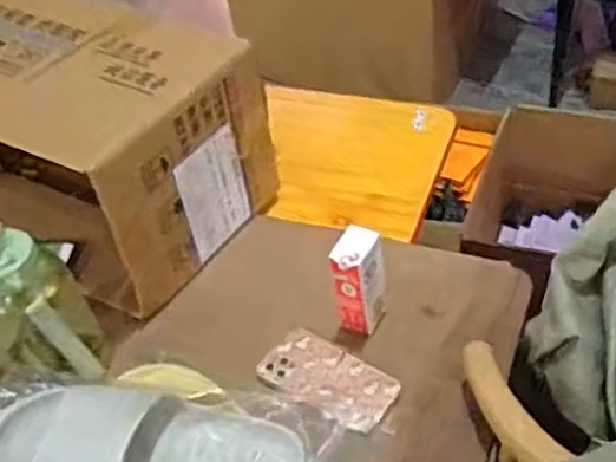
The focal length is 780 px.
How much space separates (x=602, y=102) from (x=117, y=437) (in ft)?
5.628

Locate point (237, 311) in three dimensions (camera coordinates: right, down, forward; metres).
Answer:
(-0.084, 0.104, 1.034)

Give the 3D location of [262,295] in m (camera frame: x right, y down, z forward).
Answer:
(-0.054, 0.085, 1.043)

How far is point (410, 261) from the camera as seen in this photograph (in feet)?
3.306

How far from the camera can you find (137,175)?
2.974ft

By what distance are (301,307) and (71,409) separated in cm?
34.6

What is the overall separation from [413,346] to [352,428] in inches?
5.51

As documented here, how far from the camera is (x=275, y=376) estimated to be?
35.62 inches

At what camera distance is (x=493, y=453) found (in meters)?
0.809

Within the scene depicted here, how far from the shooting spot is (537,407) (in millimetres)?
934

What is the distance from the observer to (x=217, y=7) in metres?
2.797

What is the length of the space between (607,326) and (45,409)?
22.50 inches

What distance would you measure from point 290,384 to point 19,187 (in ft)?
1.804

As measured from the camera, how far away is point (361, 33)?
86.85 inches

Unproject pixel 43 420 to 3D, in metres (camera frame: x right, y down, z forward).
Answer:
(-0.238, 0.176, 0.781)

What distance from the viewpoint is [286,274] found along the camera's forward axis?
1052 millimetres

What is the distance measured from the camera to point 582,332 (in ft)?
2.637
